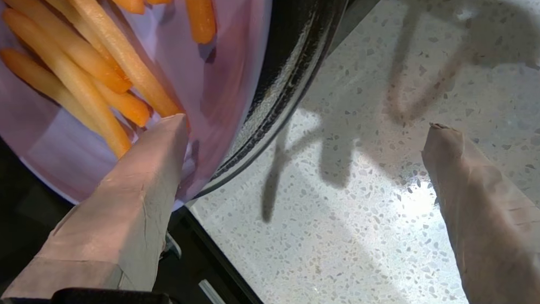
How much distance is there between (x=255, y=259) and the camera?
0.827 feet

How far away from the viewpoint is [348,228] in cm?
20.0

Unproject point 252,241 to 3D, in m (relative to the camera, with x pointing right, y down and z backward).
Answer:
(-0.012, 0.063, -0.247)

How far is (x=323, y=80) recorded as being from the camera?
0.177m

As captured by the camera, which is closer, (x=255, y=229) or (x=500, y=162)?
(x=500, y=162)

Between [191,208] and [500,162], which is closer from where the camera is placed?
[500,162]

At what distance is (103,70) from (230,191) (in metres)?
0.120

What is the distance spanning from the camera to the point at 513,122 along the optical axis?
0.140 meters

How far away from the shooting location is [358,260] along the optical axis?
0.205 meters

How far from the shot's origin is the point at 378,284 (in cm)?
20.4

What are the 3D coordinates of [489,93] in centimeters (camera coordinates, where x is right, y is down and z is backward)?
(9.0, -2.4, -14.0)

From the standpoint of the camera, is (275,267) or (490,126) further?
(275,267)

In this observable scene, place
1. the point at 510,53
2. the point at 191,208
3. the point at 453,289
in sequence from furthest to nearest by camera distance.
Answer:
the point at 191,208, the point at 453,289, the point at 510,53

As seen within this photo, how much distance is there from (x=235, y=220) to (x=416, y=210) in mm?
125

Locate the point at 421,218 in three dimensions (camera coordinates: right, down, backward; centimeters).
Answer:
(7.7, 3.4, -17.6)

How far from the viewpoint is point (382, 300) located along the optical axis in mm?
207

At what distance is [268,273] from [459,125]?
0.535 feet

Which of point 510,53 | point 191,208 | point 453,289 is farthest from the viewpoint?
point 191,208

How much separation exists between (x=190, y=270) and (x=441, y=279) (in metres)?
0.178

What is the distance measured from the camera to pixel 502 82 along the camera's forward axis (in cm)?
13.7

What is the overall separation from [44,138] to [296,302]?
0.191 metres

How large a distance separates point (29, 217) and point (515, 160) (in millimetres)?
281

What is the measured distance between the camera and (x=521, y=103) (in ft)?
0.447
